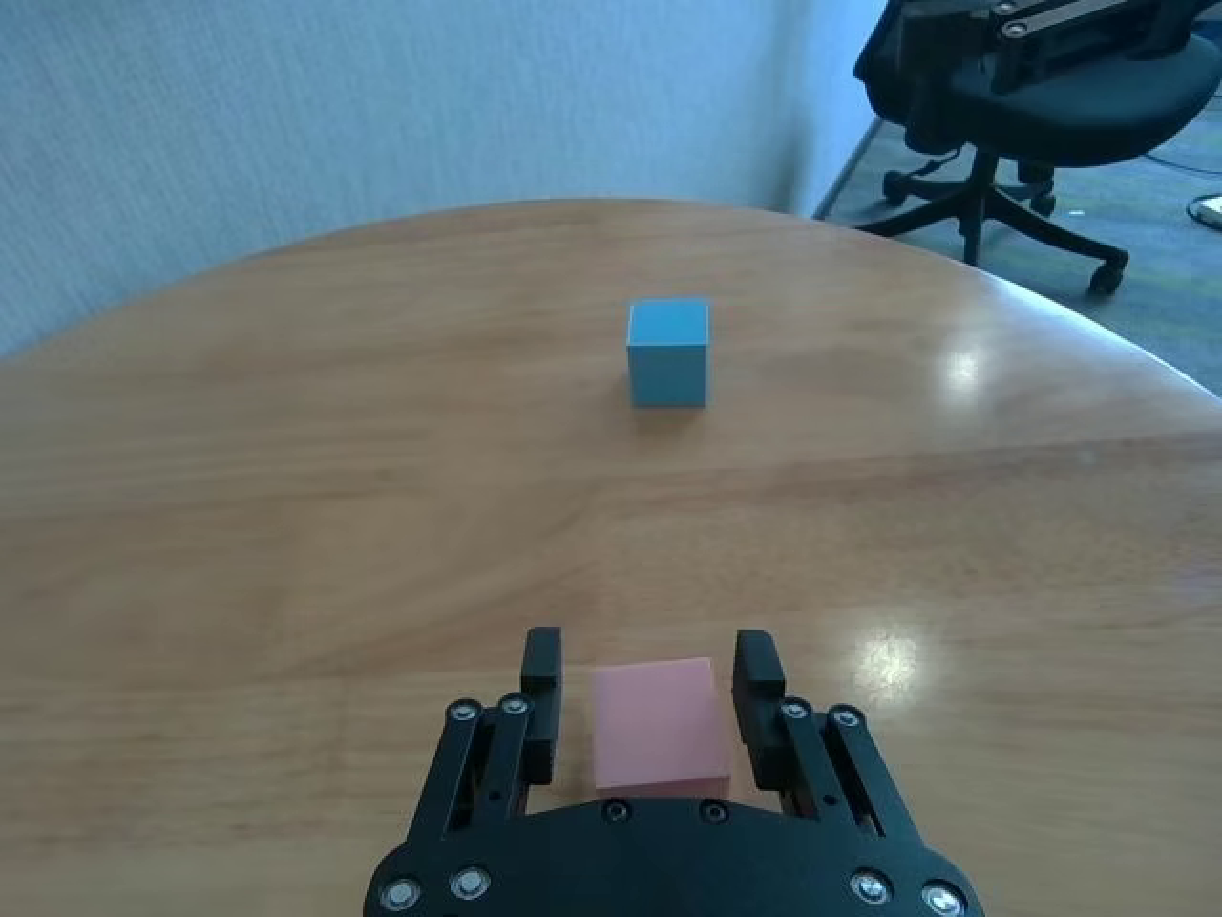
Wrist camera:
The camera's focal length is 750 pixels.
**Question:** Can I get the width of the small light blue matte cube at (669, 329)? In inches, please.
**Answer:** 1.1in

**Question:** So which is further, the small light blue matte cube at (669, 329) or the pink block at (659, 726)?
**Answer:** The small light blue matte cube

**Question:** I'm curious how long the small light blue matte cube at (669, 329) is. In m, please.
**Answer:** 0.042m

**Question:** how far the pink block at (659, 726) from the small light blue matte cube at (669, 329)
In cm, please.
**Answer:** 15.8cm

